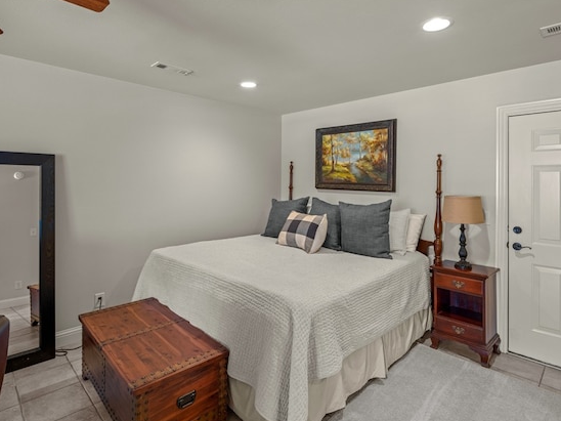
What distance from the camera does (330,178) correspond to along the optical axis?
412 cm

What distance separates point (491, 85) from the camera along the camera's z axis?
285 cm

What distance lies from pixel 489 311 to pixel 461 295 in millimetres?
373

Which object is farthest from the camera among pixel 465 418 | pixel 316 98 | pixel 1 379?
pixel 316 98

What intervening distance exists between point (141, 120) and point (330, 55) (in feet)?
6.47

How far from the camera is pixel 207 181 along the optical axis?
3.95m

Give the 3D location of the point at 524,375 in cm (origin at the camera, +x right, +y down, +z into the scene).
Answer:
(185, 125, 248)

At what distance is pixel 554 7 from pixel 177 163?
328 centimetres

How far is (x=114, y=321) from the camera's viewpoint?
2411mm

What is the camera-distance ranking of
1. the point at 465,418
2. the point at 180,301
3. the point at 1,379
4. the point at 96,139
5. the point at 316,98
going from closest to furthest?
the point at 1,379, the point at 465,418, the point at 180,301, the point at 96,139, the point at 316,98

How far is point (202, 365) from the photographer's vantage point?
1867 millimetres

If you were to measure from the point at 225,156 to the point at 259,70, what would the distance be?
4.79 feet

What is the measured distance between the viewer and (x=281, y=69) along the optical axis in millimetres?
2816

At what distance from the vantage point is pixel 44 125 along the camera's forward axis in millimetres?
2852

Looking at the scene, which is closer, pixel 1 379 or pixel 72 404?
pixel 1 379

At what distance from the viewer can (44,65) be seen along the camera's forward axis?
283 cm

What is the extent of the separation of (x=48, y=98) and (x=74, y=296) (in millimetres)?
1707

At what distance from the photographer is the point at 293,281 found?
7.14ft

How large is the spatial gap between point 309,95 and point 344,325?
8.34 feet

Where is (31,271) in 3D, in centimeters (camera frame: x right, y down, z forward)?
(-202, 50, 280)

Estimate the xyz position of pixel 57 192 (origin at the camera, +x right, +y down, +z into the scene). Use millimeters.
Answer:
(-1889, -156, 2922)

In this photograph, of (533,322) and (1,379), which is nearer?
(1,379)
